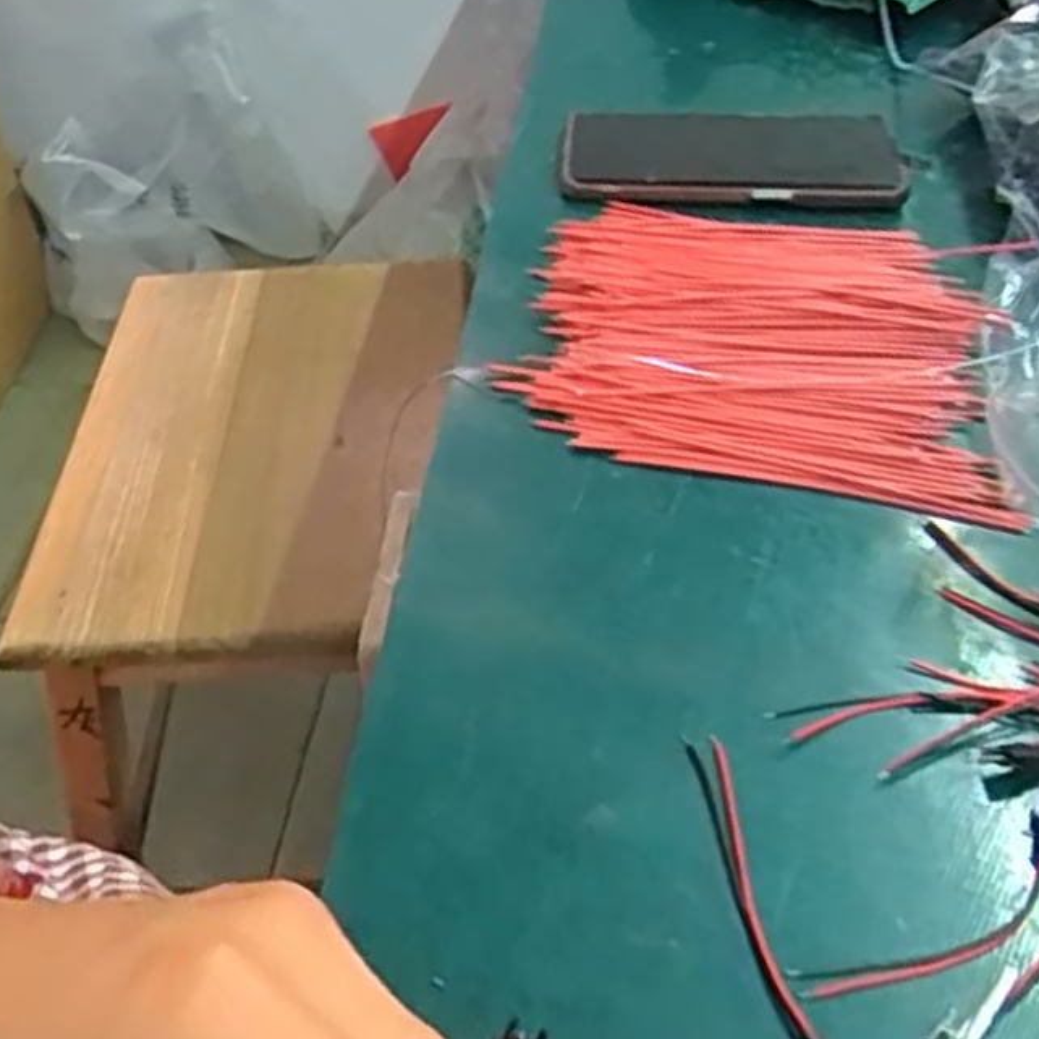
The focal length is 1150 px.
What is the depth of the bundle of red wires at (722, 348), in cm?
46.6
